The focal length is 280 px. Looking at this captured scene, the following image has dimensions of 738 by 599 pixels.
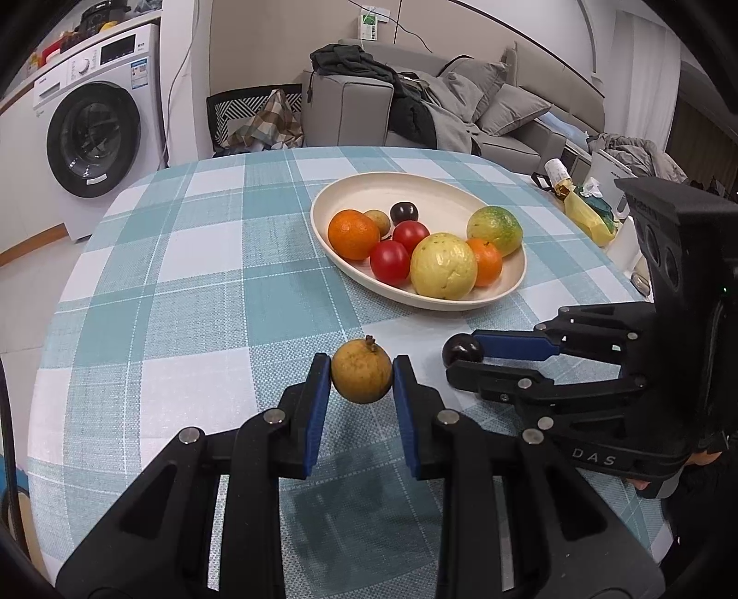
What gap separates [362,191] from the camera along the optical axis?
11.41 inches

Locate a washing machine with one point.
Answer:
(97, 134)

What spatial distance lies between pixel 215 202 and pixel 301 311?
0.185 m

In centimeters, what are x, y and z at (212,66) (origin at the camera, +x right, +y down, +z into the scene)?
(-77.0, -115.3, 97.7)

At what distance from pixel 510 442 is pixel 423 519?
0.078 m

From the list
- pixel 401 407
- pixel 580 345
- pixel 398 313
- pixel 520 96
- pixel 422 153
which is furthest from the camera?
pixel 520 96

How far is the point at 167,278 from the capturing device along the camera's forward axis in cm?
19.0

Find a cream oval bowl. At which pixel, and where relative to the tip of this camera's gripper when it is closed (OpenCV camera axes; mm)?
(440, 201), offset (90, -133, 173)

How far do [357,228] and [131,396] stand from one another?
7.58 inches

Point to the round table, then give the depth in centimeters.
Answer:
[185, 277], 19.4 centimeters

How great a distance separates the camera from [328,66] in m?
0.799

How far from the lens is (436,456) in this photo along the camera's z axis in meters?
0.067

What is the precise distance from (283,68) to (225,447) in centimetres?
167.3

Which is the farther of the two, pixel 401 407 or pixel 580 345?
pixel 580 345

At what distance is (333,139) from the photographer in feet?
2.982

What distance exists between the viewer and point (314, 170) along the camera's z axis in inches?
13.70

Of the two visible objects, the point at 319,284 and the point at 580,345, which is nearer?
the point at 580,345

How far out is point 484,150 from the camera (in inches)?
42.19

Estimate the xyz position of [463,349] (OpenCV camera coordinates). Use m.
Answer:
(0.060, 0.036, 0.157)

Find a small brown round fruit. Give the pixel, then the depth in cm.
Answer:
[362,377], 10.8 cm

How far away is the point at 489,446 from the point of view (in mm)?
68
